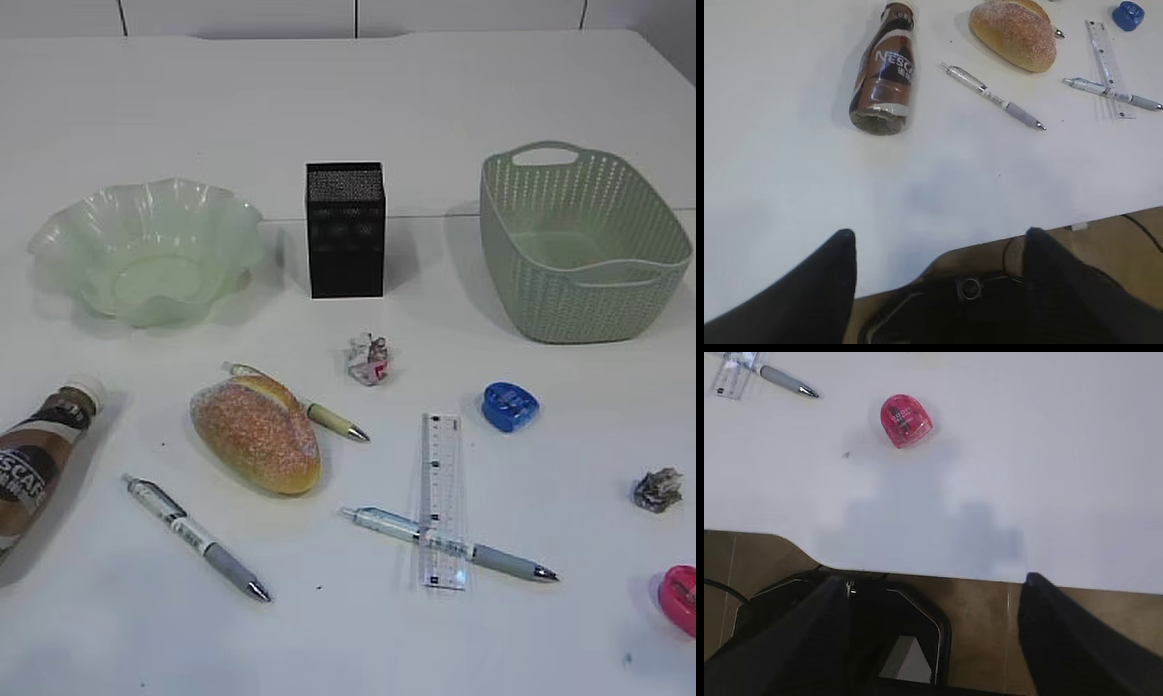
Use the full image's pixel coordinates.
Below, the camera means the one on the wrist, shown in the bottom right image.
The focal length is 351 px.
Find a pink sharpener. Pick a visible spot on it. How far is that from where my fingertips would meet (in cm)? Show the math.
Where the fingertips would meet: at (931, 583), depth: about 12.1 cm
Pink sharpener: at (906, 422), depth: about 28.7 cm
Forward = object depth - fingertip depth = 28.7 - 12.1 = 16.6 cm
Right of the fingertips: about -2.2 cm
Down from the fingertips: about -9.7 cm
Total distance = sqrt(forward^2 + right^2 + down^2) = sqrt(16.6^2 + (-2.2)^2 + (-9.7)^2) = 19.4 cm
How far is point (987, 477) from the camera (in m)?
0.290
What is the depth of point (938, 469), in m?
0.294
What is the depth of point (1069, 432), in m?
0.291
